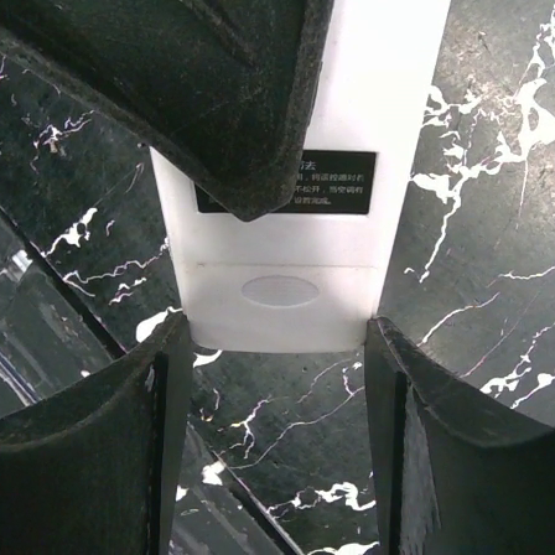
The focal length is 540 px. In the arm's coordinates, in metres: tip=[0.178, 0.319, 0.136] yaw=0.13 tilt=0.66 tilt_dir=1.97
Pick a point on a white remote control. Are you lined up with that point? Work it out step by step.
White remote control: at (280, 275)
Where the gripper would land if lowered straight down: (281, 326)
Offset right in the picture ≈ 0.003 m
Offset up in the picture ≈ 0.019 m
Picture right, in the arm's axes = (cos(yaw), sin(yaw)) = (cos(0.13), sin(0.13)) = (0.992, 0.130)
Picture up, in the arm's axes = (-sin(yaw), cos(yaw)) = (-0.130, 0.992)
Move = offset right × picture right + offset up × picture up = 0.003 × (0.992, 0.130) + 0.019 × (-0.130, 0.992) = (0.001, 0.019) m
Goal = tip + move = (0.178, 0.319) + (0.001, 0.019) = (0.179, 0.338) m
Length of the move = √(0.001² + 0.019²) = 0.019 m
Lined up (within 0.02 m)? 0.019 < 0.02, so yes
